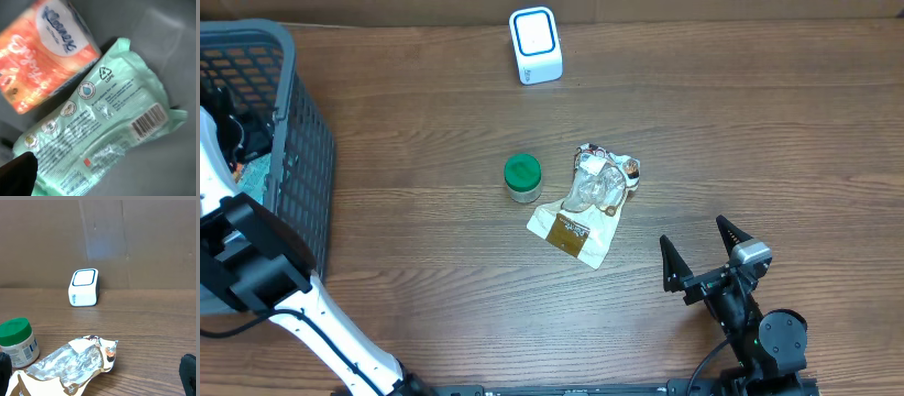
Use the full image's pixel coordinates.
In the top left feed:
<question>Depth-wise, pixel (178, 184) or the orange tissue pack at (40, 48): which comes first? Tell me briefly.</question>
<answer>The orange tissue pack at (40, 48) is in front.</answer>
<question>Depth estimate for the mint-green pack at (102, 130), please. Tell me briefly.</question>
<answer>The mint-green pack at (102, 130) sits about 13.7 cm away.</answer>
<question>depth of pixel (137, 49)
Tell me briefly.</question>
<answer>Around 14.3 cm.</answer>
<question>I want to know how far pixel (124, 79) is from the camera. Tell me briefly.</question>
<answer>Pixel (124, 79) sits about 13.0 cm away.</answer>
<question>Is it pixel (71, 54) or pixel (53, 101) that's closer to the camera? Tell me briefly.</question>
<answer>Pixel (71, 54) is closer to the camera.</answer>
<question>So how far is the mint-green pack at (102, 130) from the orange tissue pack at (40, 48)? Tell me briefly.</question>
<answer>The distance is about 7.1 cm.</answer>
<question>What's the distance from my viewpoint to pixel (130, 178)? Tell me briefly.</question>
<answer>I'd say 17.1 cm.</answer>
